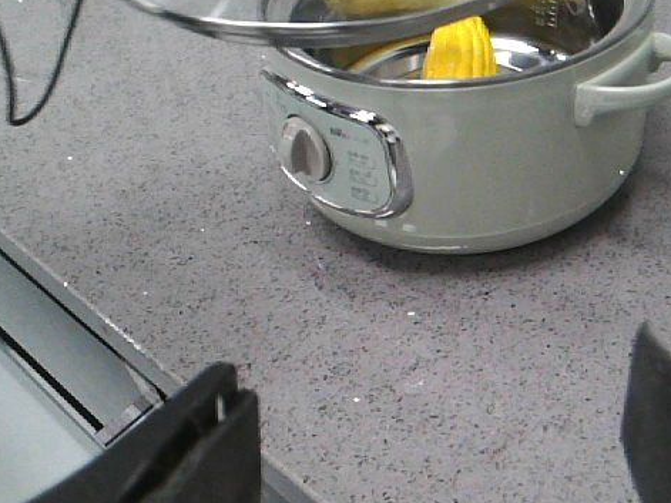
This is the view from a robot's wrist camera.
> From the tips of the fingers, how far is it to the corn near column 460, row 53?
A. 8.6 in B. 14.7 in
B
